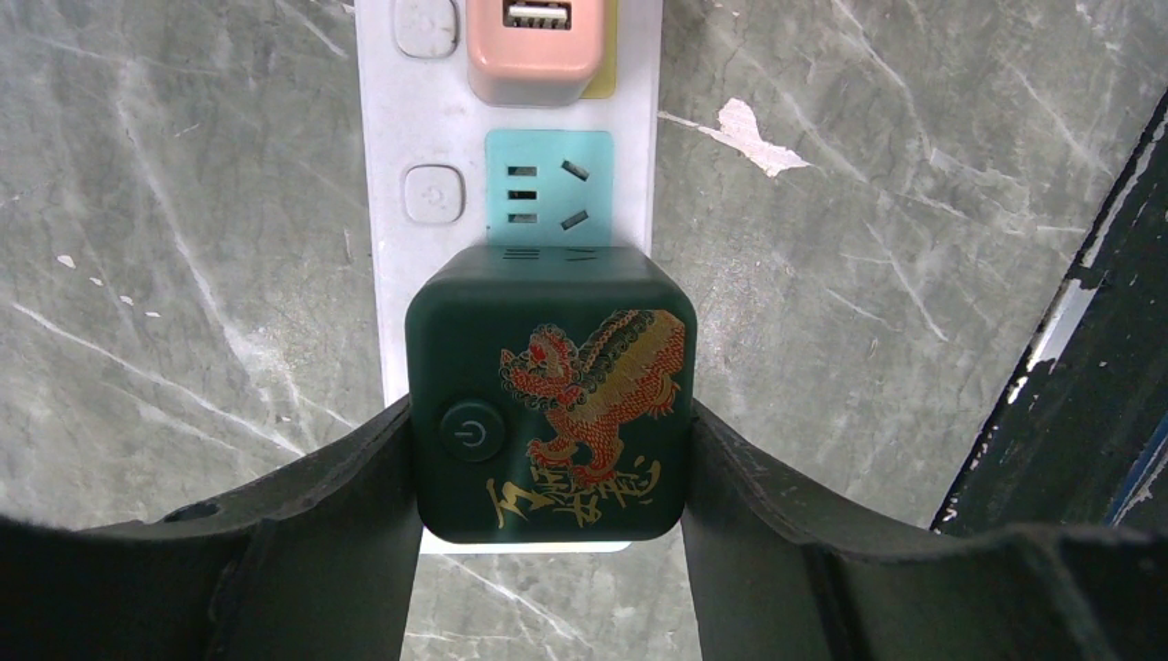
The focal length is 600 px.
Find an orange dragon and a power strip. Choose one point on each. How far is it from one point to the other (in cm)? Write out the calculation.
Orange dragon: pixel (598, 384), depth ~ 11.3 cm
Power strip: pixel (431, 123), depth ~ 15.3 cm
Gap across the image ~ 7.6 cm
Depth gap = 15.3 - 11.3 = 4.0 cm
Straight-line distance = sqrt(gap across the image**2 + depth gap**2) = sqrt(7.6**2 + 4.0**2) = 8.6 cm
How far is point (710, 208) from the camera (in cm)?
19.4
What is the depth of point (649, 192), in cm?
16.2
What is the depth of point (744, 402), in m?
0.21
